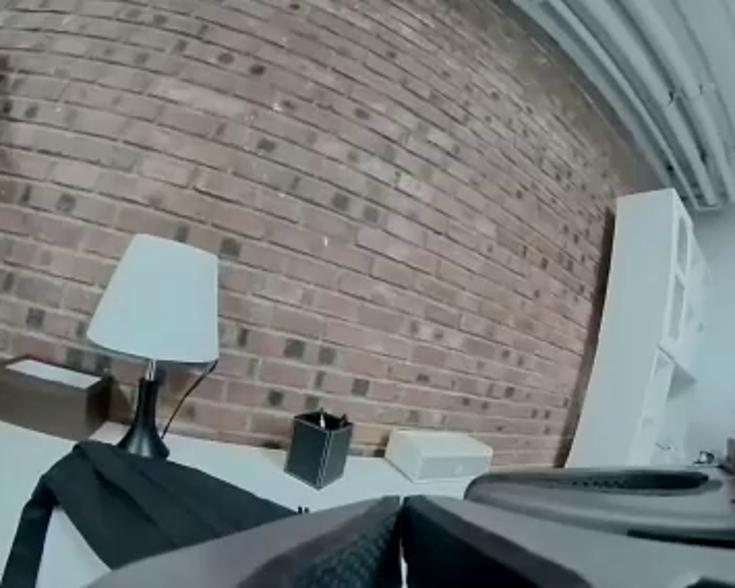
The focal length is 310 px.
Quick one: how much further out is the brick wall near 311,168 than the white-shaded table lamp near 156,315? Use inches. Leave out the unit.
11.9
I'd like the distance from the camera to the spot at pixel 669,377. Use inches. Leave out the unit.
37.6
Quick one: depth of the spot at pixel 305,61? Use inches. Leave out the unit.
27.7
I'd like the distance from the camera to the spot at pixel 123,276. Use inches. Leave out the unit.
16.2
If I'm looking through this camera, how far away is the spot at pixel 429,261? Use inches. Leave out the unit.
32.6
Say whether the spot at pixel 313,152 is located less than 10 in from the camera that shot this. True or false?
False
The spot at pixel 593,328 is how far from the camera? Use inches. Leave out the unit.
45.6
